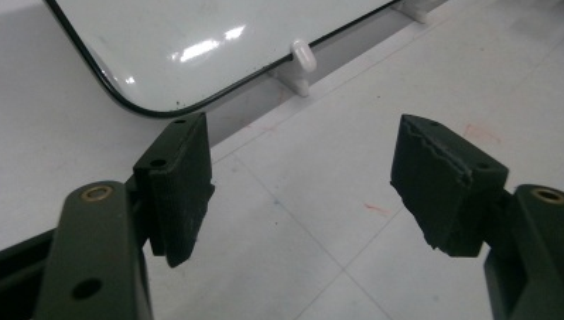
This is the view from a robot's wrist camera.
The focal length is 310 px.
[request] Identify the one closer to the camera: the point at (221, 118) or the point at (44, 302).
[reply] The point at (44, 302).
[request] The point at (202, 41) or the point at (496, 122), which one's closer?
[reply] The point at (202, 41).
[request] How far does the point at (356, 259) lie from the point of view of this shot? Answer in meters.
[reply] 0.158 meters.
